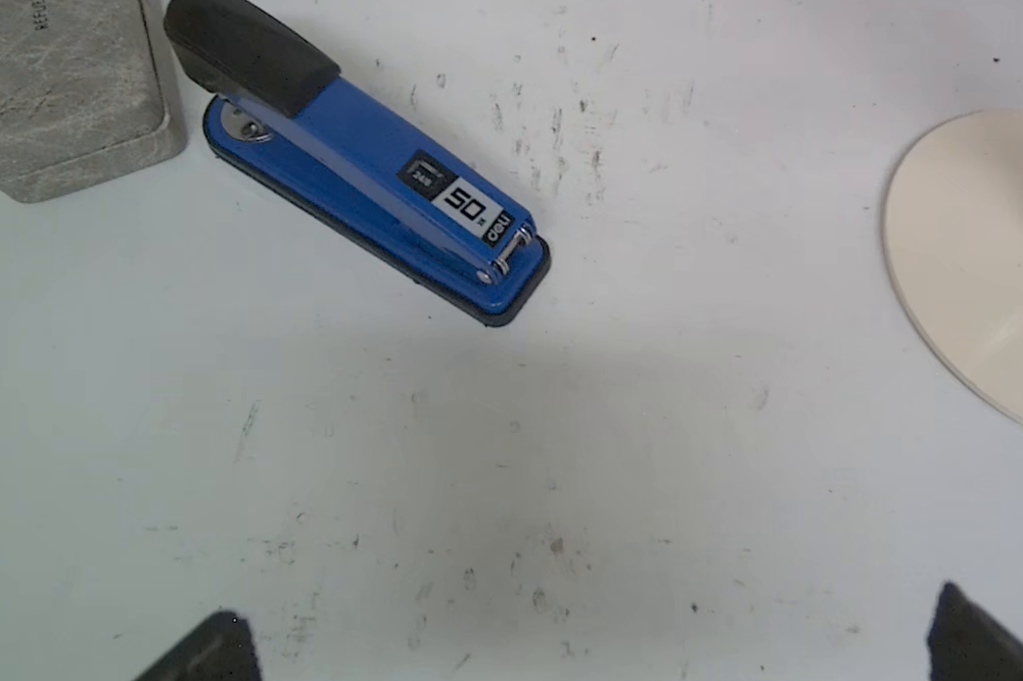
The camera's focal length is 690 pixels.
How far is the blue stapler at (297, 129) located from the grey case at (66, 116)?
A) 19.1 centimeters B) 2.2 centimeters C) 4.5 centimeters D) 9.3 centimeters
D
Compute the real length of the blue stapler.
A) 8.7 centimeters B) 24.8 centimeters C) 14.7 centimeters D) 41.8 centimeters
C
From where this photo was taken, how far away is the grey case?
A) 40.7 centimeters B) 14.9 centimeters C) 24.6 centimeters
C
